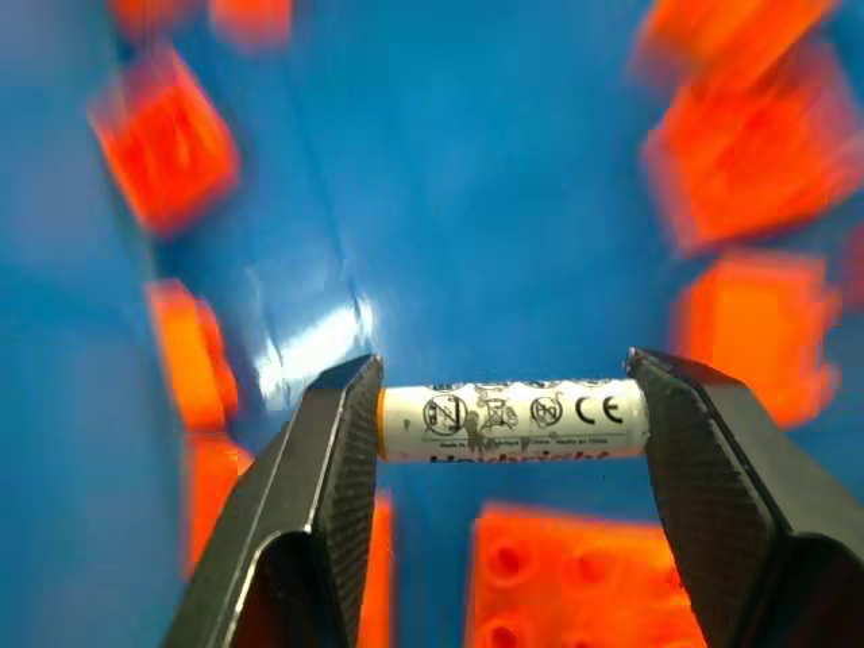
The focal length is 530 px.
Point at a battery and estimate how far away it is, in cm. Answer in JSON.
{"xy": [510, 420], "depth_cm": 9.4}
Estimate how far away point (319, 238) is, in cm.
16.0
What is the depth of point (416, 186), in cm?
15.9
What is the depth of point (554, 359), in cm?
13.8
